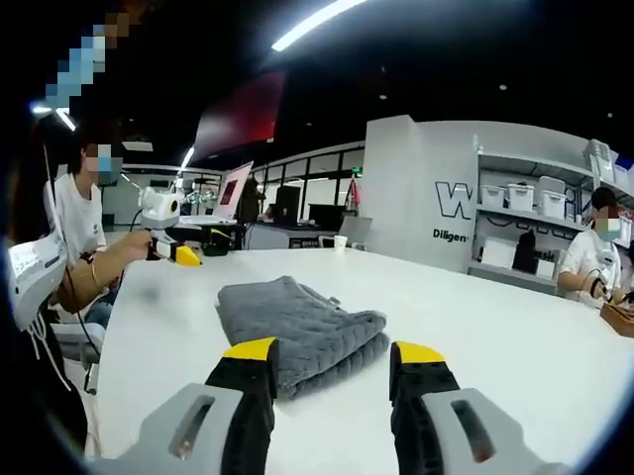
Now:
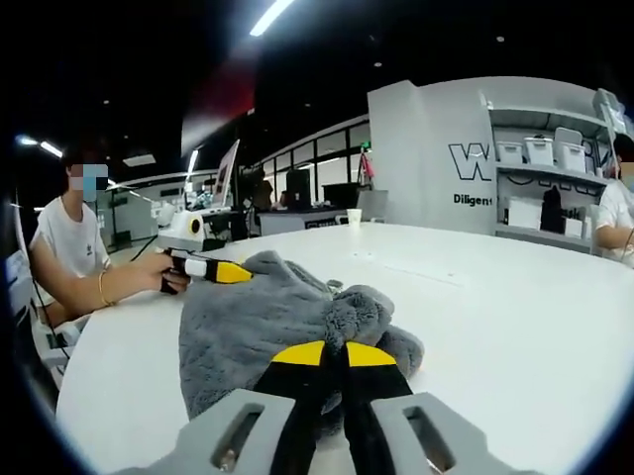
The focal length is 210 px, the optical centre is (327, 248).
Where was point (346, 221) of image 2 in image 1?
[330, 244]
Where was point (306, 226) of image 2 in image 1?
[290, 242]
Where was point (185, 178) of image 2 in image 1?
[177, 173]
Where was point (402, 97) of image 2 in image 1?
[399, 131]
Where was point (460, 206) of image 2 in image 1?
[438, 240]
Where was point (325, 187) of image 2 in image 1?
[311, 206]
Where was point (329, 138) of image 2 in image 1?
[323, 158]
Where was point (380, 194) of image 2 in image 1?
[364, 221]
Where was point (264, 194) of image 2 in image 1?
[251, 203]
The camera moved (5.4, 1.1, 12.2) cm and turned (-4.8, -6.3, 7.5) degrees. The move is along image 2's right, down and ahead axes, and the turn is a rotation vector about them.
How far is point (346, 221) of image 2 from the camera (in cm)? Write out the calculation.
Same point in image 1: (330, 244)
Lens distortion: small
Without the rotation = (330, 244) rotated by (4.8, 6.3, -7.5) degrees = (352, 224)
Parallax in x = 352 - 346 = 6 px, too small to triangulate
Depth ≈ 271.8 cm
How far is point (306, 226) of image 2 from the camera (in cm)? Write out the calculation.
Same point in image 1: (290, 242)
Lens distortion: small
Without the rotation = (290, 242) rotated by (4.8, 6.3, -7.5) degrees = (312, 228)
Parallax in x = 312 - 306 = 6 px, too small to triangulate
Depth ≈ 247.9 cm
